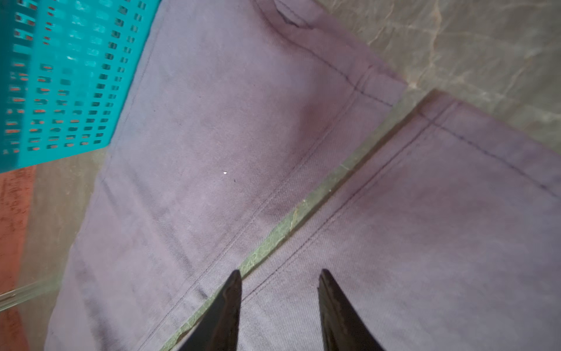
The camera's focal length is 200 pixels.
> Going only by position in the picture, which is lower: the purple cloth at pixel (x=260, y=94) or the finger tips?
In the picture, the finger tips appear lower than the purple cloth at pixel (x=260, y=94).
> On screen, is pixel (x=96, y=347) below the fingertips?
Yes.
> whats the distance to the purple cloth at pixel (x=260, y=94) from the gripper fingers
The purple cloth at pixel (x=260, y=94) is 12.0 centimetres away.
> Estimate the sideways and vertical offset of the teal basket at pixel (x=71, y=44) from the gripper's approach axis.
The alignment correction needed for the teal basket at pixel (x=71, y=44) in the gripper's frame is 18.3 centimetres left and 10.3 centimetres up.
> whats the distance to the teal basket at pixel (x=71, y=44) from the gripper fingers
The teal basket is 25.6 centimetres away.
